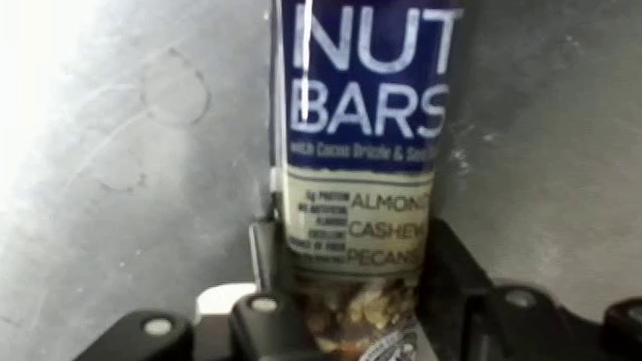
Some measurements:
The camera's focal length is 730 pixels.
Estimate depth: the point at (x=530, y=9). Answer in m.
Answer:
Approximately 0.160 metres.
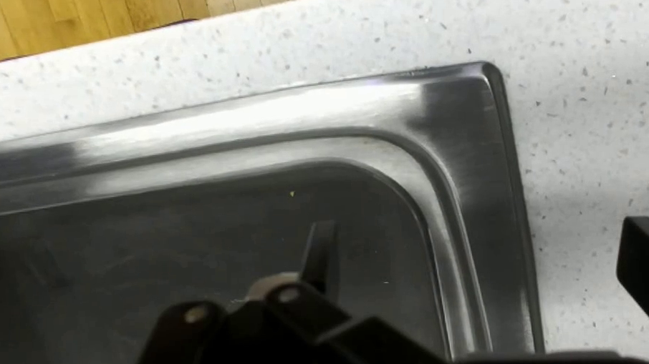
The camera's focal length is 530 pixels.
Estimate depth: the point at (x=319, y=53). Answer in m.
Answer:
Approximately 0.227 metres.
